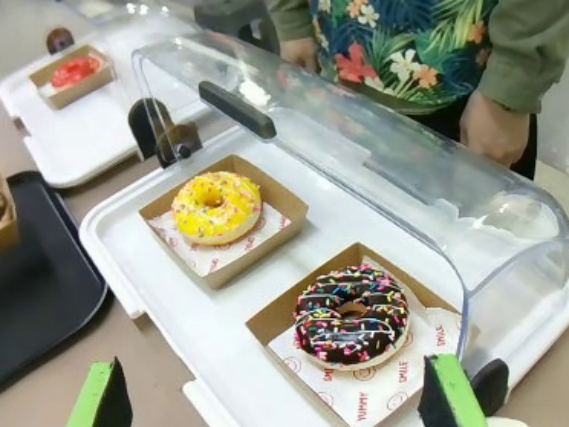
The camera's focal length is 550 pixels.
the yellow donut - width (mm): 94
